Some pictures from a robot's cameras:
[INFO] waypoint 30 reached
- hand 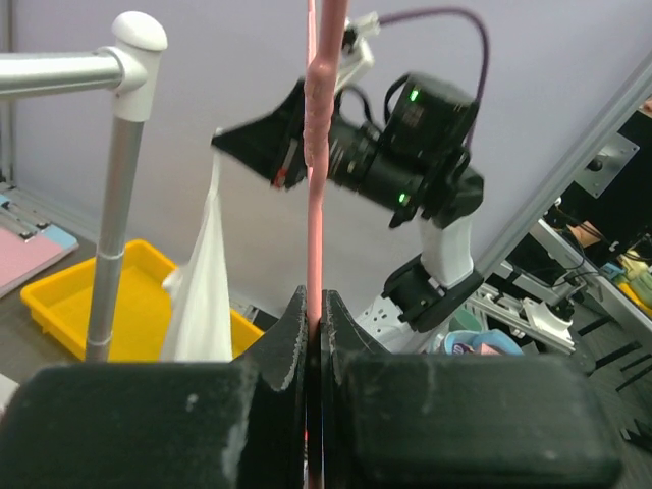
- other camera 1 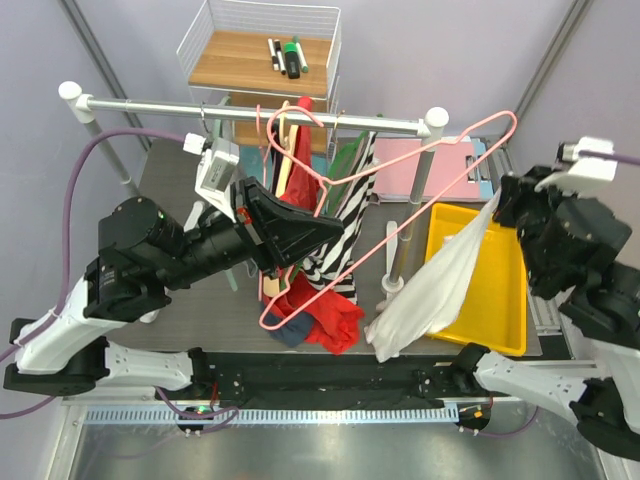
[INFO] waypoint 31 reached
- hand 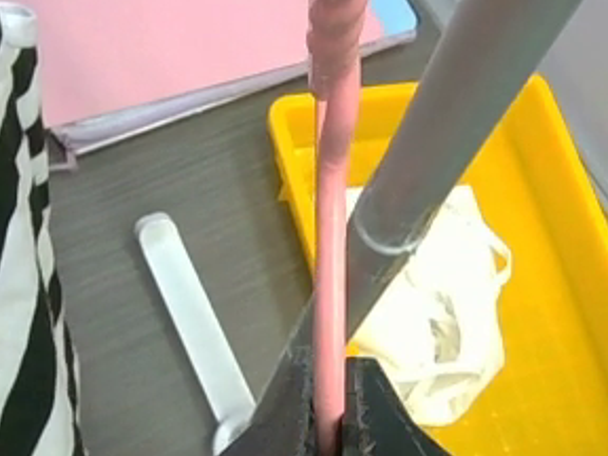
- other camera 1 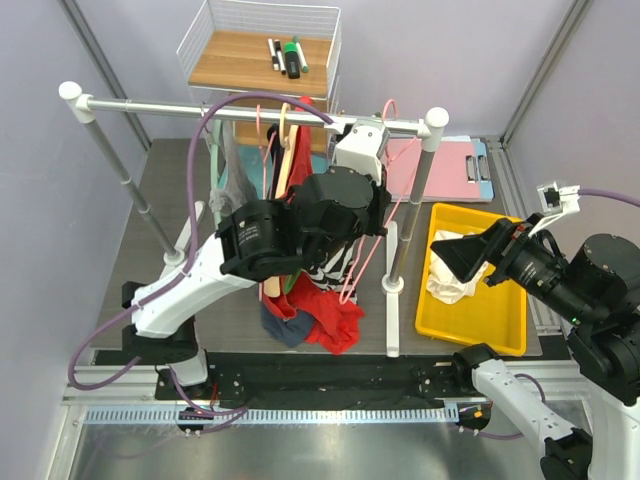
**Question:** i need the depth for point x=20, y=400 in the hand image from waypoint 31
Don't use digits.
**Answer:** Twenty-eight centimetres

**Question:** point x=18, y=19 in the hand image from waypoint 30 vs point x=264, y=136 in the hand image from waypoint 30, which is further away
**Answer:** Point x=18, y=19 in the hand image from waypoint 30

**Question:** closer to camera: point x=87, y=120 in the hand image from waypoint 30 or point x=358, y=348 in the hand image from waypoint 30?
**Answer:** Point x=358, y=348 in the hand image from waypoint 30

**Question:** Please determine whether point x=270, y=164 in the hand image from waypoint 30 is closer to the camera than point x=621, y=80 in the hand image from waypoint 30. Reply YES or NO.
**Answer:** YES

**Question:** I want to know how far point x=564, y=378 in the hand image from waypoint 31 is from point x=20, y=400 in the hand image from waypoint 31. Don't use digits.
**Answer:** Forty-nine centimetres

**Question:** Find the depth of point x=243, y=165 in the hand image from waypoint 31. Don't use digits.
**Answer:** Sixty-eight centimetres

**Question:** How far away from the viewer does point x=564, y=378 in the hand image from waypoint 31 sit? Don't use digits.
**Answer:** Sixty-five centimetres

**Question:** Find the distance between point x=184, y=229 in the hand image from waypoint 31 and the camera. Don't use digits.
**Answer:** Sixty-five centimetres

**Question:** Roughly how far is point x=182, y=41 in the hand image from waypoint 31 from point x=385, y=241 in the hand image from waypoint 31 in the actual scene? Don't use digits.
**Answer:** Fifty-one centimetres

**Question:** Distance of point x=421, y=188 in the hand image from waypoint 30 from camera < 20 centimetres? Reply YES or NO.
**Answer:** NO

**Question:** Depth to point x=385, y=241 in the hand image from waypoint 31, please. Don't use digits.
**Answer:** Twenty-three centimetres

